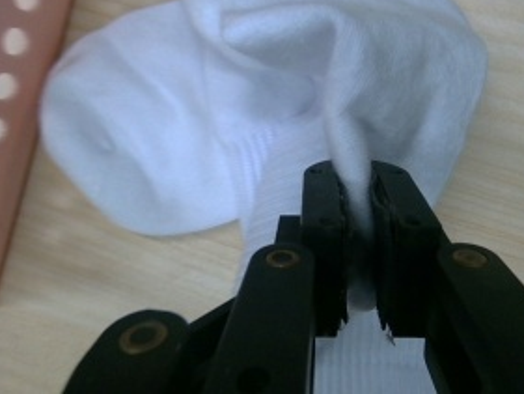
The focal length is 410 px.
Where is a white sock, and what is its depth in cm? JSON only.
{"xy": [295, 86], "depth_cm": 11.3}
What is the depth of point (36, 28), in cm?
13.7
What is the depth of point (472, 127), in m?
0.14
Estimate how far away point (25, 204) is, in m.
0.16
